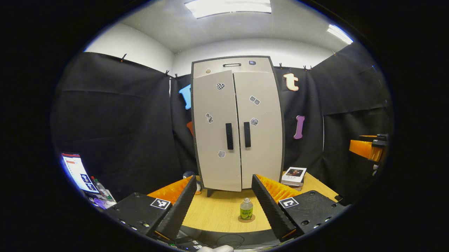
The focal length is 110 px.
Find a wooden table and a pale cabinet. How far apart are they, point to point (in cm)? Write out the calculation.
Wooden table: pixel (217, 213), depth ≈ 49.4 cm
Pale cabinet: pixel (238, 126), depth ≈ 53.8 cm
Offset across the image ≈ 60.5 cm
Depth offset = 53.8 − 49.4 = 4.4 cm
Total distance = √(offset across the image² + depth offset²) = √(60.5² + 4.4²) = 60.7 cm
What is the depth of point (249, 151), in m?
0.549
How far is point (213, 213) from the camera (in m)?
0.492
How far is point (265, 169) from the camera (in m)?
0.564
